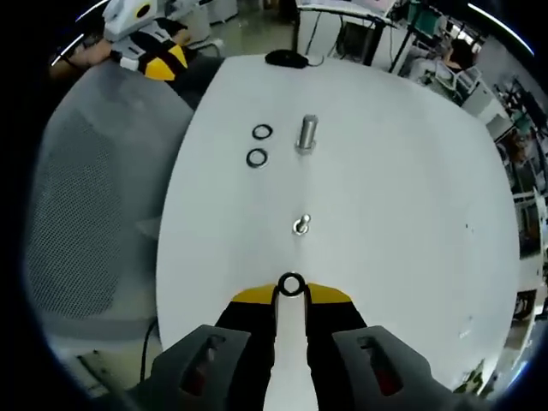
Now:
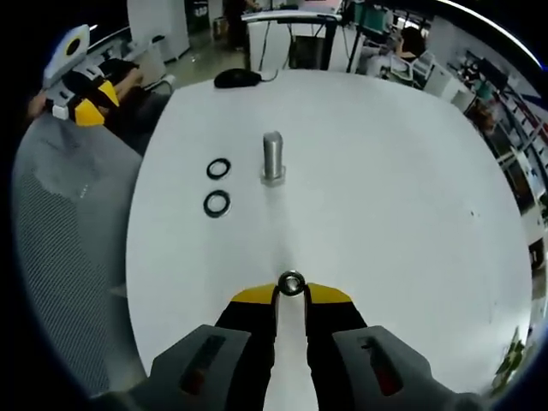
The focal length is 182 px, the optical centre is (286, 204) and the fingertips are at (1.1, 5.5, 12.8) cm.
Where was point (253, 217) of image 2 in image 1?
[283, 174]
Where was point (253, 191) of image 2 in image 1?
[287, 155]
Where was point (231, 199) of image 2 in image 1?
[269, 157]
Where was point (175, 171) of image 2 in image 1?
[224, 127]
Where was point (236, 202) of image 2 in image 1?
[272, 160]
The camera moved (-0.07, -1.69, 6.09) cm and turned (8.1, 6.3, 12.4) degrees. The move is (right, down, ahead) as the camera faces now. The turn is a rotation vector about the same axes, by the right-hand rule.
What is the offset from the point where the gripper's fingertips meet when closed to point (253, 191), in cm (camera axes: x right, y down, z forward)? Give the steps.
Same point in image 1: (287, 155)
Lens distortion: small
With the camera's turn undone = (287, 155) rotated by (-8.1, -6.3, -12.4) degrees = (260, 184)
Parallax in x = 260 - 253 = 7 px, too small to triangulate
Depth ≈ 21.6 cm
Right of the camera = (x - centre x) * depth / focal length = (253 - 286) * 21.6 / 182 = -3.9 cm
Down from the camera = (y - centre y) * depth / focal length = (191 - 204) * 21.6 / 182 = -1.5 cm
From the fingertips = (right, down, depth) - fingertips = (-3.9, -1.5, 21.6) - (1.1, 5.5, 12.8) = (-5.0, -7.0, 8.8) cm
Between the fingers? no
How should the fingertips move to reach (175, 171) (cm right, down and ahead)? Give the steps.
Same point in image 1: (224, 127)
Lens distortion: too large to triangulate
Depth ≈ 22.6 cm
Right of the camera ≈ -16.2 cm
Down from the camera ≈ -4.8 cm
From the fingertips = (right, down, depth) - fingertips = (-16.2, -4.8, 22.6) - (1.1, 5.5, 12.8) = (-17.3, -10.3, 9.8) cm
Between the fingers? no
